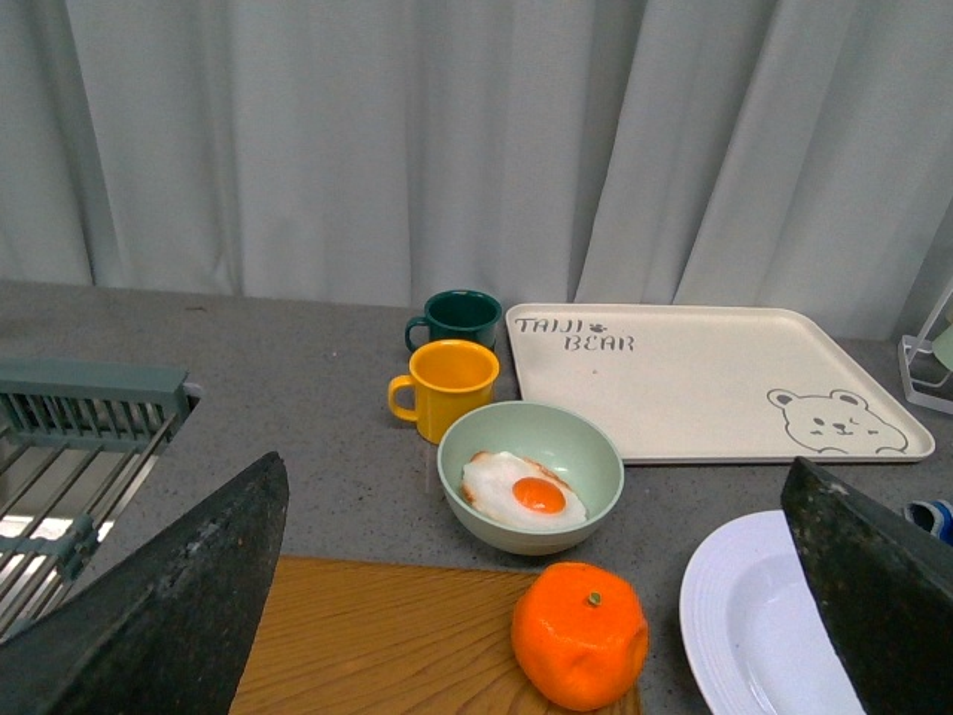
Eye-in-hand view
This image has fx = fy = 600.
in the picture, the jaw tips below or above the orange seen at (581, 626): Above.
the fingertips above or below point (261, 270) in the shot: Below.
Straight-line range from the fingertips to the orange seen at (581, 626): 243 millimeters.
